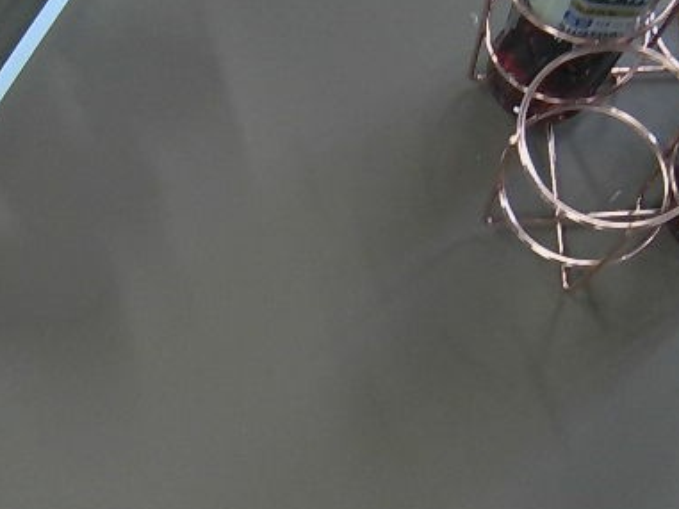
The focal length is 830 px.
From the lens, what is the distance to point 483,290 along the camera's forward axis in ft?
1.239

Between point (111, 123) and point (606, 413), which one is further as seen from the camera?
point (111, 123)

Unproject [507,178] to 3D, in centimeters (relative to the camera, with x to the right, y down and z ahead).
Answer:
(7.9, -3.6, 39.4)

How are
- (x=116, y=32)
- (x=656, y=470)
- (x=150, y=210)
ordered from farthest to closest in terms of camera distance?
(x=116, y=32)
(x=150, y=210)
(x=656, y=470)

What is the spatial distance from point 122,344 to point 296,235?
0.304 feet

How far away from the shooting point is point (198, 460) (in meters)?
0.357

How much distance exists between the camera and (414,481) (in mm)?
354

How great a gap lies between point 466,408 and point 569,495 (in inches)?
2.28

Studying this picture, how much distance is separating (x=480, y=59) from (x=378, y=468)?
20.4cm

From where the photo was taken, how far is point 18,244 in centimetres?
38.7

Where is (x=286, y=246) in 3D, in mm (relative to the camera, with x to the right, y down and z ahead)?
(-25, -4, 385)

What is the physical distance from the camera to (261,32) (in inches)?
16.52

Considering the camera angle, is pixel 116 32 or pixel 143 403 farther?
pixel 116 32

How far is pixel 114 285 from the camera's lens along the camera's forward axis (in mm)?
380

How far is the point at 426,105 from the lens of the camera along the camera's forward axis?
0.406m

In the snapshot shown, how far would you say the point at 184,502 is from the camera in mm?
353

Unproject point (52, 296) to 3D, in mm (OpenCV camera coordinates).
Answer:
(-130, 19, 379)

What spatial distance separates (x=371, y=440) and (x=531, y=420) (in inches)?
2.82

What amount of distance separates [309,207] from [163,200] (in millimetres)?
68

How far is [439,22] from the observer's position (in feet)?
1.381

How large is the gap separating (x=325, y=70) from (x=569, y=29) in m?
0.134

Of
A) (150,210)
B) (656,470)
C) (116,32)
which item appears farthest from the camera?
(116,32)

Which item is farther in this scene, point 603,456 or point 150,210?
point 150,210
